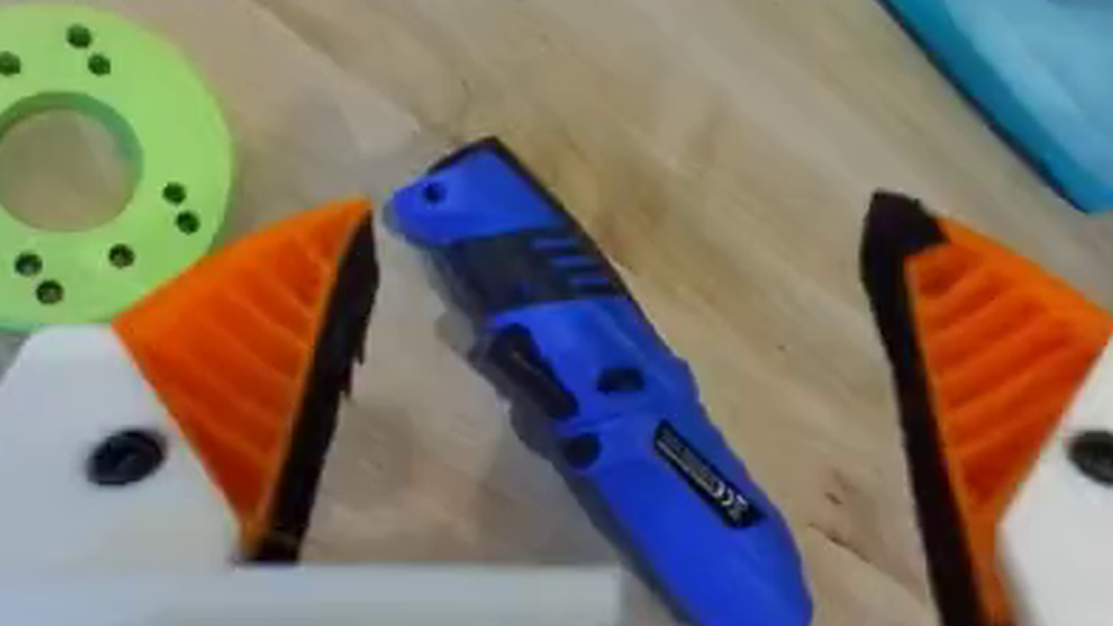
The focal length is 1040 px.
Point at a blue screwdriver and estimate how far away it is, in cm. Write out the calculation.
Location: (581, 358)
Endpoints: (567, 471), (691, 378)
Span in pixels = √((691 − 567)² + (471 − 378)²) = 155 px
True span ≈ 5.0 cm
Depth = focal length × true span ÷ span in pixels = 1040 × 5.0 ÷ 155 = 33.5 cm
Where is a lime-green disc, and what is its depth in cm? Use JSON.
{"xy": [15, 60], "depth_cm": 26.9}
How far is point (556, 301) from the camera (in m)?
0.321
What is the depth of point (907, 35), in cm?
49.4
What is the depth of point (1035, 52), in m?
0.476
